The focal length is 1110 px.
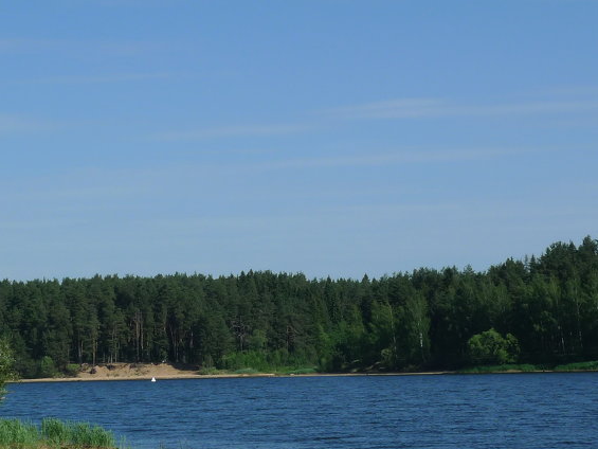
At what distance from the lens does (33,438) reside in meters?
44.3

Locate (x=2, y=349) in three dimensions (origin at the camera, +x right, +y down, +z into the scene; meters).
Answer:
(-11.79, 4.99, 43.22)

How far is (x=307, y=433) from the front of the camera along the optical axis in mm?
61861

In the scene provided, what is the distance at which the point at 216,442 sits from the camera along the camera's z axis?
5686 cm

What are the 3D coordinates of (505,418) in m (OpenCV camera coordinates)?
(12.88, 12.19, 70.23)

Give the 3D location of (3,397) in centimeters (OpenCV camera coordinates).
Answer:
(-1159, 680, 4259)

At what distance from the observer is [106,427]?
71545 mm

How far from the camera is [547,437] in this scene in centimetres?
5519

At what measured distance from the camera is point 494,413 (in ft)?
249

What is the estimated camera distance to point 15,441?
43.6m

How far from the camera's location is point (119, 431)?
66.6 m

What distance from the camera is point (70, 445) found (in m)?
44.9
